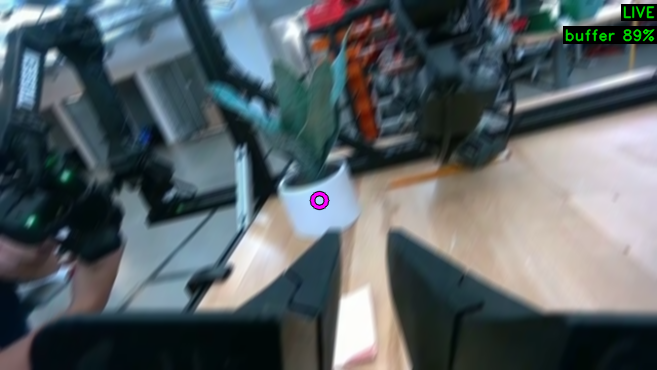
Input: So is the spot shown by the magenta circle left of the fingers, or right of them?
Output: Left
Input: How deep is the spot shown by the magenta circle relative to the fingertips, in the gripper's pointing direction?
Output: 28.8 centimetres
